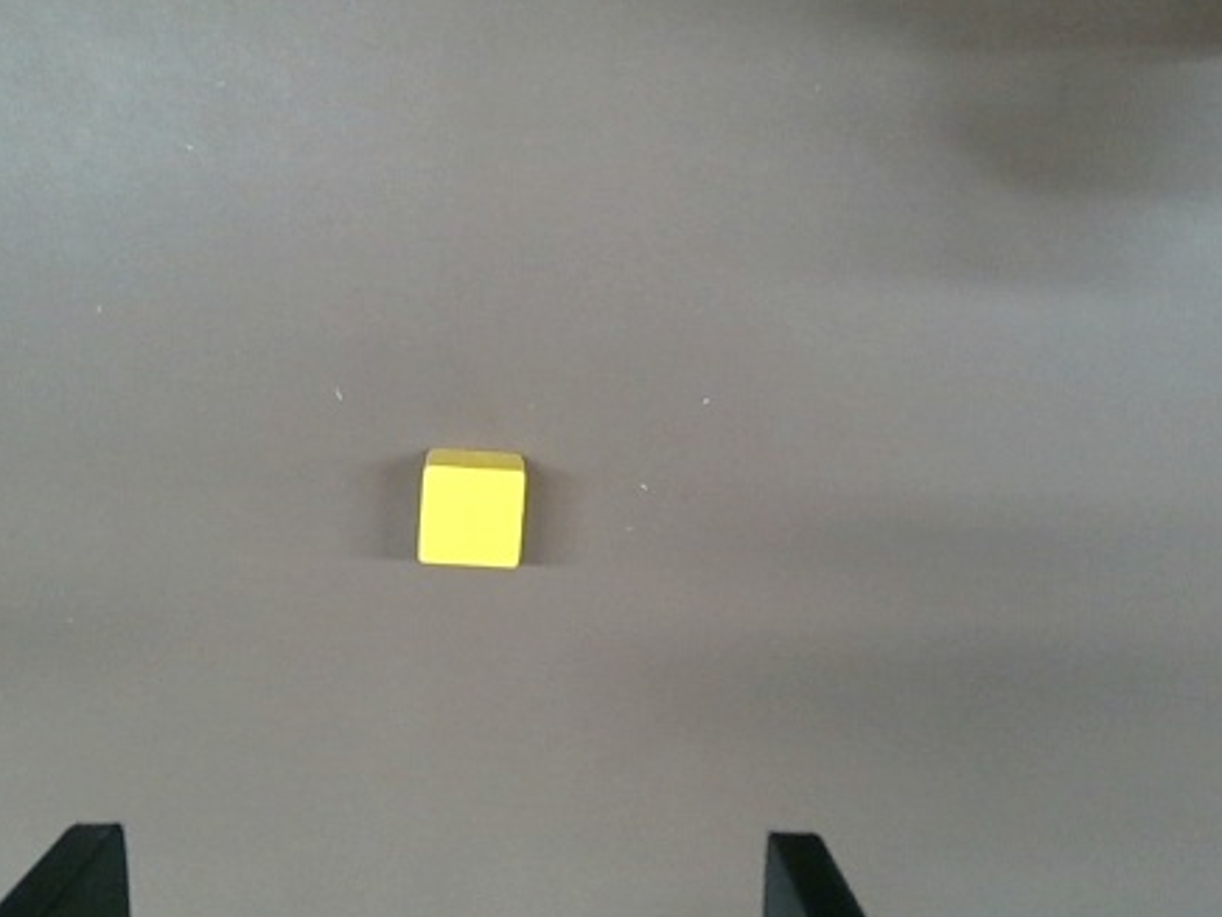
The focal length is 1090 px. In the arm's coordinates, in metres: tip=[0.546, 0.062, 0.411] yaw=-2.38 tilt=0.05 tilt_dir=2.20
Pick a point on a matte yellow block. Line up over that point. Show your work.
Matte yellow block: pixel (475, 489)
Going straight down, the gripper lands at: (503, 458)
Gap right in the picture: about -0.014 m
Gap up in the picture: about -0.012 m
Picture right, in the arm's axes = (cos(yaw), sin(yaw)) = (cos(-2.38), sin(-2.38)) = (-0.724, -0.690)
Picture up, in the arm's axes = (-sin(yaw), cos(yaw)) = (0.690, -0.724)
Move = gap right * picture right + gap up * picture up = -0.014 * (-0.724, -0.690) + (-0.012) * (0.690, -0.724) = (0.002, 0.018) m
New position = tip + move = (0.546, 0.062) + (0.002, 0.018) = (0.548, 0.080) m
Length of the move = sqrt(0.002^2 + 0.018^2) = 0.018 m
Lined up before moving (within 0.02 m)? 0.018 < 0.02, so yes
